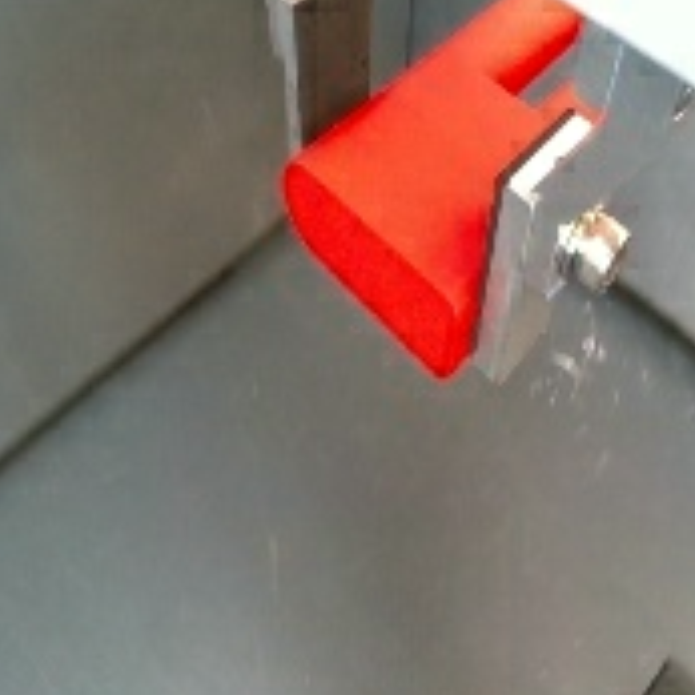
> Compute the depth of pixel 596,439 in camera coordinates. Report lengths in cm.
25.5 cm
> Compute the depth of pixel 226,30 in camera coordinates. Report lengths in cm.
27.9 cm
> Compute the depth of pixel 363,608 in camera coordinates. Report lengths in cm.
22.1 cm
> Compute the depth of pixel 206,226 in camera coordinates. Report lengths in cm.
27.7 cm
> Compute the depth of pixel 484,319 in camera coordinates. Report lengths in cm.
12.7 cm
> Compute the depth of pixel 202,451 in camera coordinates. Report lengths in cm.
24.8 cm
